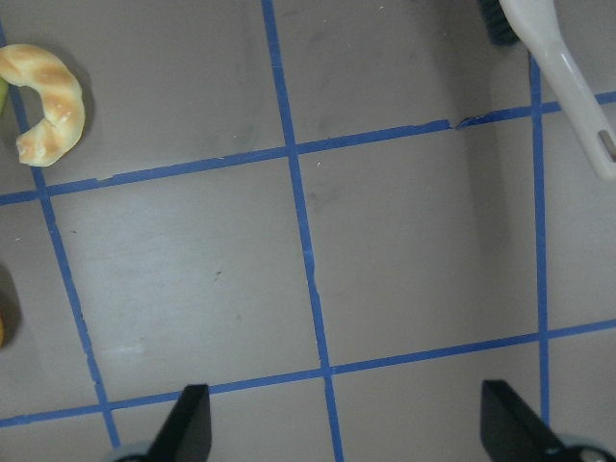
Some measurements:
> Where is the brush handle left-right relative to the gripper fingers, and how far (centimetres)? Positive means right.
16.7
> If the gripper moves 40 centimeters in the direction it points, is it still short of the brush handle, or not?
No
